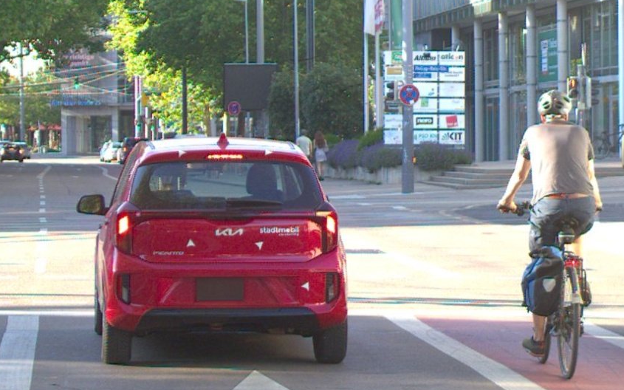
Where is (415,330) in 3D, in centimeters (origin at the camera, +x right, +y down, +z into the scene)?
(80, 105, 1976)

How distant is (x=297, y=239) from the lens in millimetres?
16252

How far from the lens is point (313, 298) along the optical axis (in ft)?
53.3

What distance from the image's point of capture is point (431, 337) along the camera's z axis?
62.7ft

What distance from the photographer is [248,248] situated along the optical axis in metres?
16.2

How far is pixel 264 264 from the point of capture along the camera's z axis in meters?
16.3

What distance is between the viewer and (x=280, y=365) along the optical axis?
16560 mm

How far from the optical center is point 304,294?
53.3 feet

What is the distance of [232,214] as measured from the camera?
1630cm

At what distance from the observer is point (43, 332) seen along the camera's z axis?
19.4m
